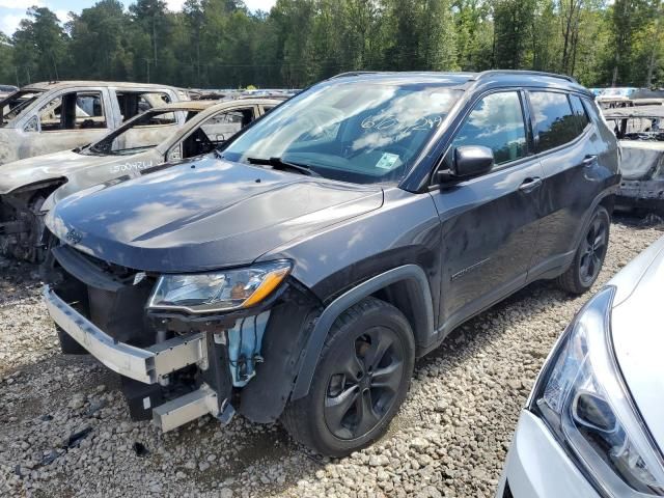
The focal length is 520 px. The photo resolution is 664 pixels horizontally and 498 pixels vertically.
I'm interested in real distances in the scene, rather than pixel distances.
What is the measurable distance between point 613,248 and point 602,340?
5.02 meters

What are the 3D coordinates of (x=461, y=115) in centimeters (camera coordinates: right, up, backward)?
(72, 74, -288)

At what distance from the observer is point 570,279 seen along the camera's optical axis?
427 centimetres

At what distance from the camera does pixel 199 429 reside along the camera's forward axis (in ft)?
9.00

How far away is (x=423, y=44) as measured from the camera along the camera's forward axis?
48344 millimetres

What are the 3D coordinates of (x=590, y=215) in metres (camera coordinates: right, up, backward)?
(2.05, 0.27, -4.09)

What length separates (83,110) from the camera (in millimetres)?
8172

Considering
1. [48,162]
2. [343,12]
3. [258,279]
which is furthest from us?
[343,12]

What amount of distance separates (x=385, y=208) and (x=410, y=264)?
0.30 meters

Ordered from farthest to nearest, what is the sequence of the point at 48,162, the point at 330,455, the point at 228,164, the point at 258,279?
the point at 48,162
the point at 228,164
the point at 330,455
the point at 258,279

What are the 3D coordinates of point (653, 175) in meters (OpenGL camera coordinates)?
(4.42, 1.01, -7.14)

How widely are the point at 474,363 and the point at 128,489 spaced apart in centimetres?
214

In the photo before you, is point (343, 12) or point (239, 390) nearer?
point (239, 390)

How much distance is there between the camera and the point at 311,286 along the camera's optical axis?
6.82 feet

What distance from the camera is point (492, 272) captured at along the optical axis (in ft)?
10.3

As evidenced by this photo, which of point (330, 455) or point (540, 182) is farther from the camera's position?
point (540, 182)

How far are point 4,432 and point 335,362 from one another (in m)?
1.88

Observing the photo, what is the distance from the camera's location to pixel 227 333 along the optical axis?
2086mm

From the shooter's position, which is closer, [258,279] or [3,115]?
[258,279]

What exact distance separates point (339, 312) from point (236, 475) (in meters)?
0.97

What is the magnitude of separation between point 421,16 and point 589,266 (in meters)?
49.2

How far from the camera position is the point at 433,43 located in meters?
47.6

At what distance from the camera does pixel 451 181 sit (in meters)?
2.72
